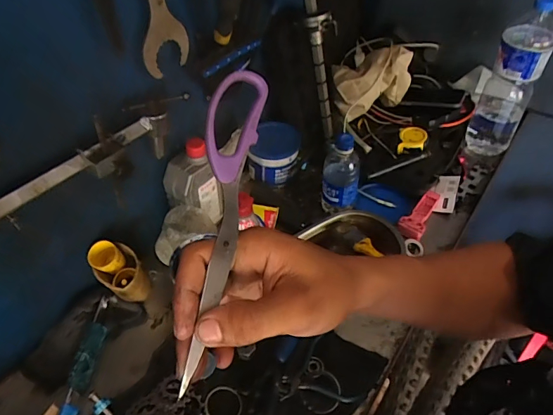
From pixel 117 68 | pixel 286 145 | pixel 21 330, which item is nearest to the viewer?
pixel 117 68

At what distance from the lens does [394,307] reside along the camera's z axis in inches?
12.88

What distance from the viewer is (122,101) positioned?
1.675 ft

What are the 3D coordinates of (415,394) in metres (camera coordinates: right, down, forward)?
(0.246, 0.332, 0.717)

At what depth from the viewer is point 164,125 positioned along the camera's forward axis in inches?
22.20

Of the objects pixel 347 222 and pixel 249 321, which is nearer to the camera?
pixel 249 321

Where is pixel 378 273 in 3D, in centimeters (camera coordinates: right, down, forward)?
(7.6, 4.9, 30.1)

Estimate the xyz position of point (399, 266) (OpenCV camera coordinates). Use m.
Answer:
(0.097, 0.047, 0.318)

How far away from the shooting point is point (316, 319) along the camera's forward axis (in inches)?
9.96

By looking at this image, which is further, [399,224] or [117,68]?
[399,224]

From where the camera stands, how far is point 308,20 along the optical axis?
0.648 meters

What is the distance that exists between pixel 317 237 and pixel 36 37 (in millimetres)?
489

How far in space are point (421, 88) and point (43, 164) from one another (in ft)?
2.534

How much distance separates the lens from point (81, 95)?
481 millimetres

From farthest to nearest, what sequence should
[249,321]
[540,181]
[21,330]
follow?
[540,181], [21,330], [249,321]

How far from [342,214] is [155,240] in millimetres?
331

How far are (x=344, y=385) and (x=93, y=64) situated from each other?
50.9cm

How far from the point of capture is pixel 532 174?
100.5 centimetres

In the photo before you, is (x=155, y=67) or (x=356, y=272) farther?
(x=155, y=67)

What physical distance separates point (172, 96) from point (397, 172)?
43.5 cm

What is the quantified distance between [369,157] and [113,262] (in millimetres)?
505

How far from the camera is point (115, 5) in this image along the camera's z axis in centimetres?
44.9

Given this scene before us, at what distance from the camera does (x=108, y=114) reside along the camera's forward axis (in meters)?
0.508
